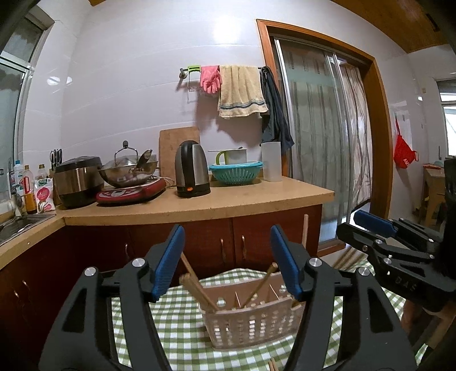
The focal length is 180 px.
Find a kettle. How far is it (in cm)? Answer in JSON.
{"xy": [190, 164], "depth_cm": 69.0}
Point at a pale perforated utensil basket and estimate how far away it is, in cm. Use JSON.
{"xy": [268, 318], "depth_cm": 21.3}
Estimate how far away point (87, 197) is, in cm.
65.9
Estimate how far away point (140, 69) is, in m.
0.950
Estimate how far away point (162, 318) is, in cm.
30.7
